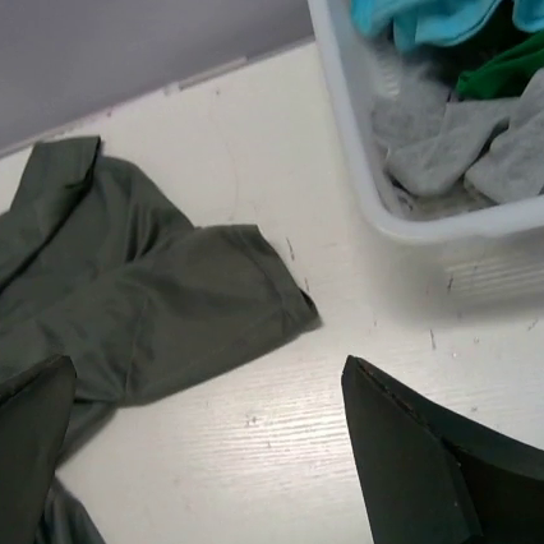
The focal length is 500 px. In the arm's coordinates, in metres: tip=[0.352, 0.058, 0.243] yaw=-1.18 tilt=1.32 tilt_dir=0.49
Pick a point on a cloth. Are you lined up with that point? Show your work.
Cloth: at (93, 271)
Where the gripper would land if lowered straight down: (336, 463)
Gap right in the image ≈ -0.218 m
Gap up in the image ≈ 0.187 m
Image right, in the arm's axes = (cos(yaw), sin(yaw)) = (cos(-1.18), sin(-1.18)) = (0.381, -0.925)
Image up, in the arm's axes = (-sin(yaw), cos(yaw)) = (0.925, 0.381)
Move = gap right × image right + gap up × image up = -0.218 × (0.381, -0.925) + 0.187 × (0.925, 0.381) = (0.090, 0.273) m
Target = tip + move = (0.352, 0.058) + (0.090, 0.273) = (0.442, 0.331) m
Length of the move = √(0.090² + 0.273²) = 0.287 m
Lined up (within 0.02 m)? 0.287 ≥ 0.02, so no
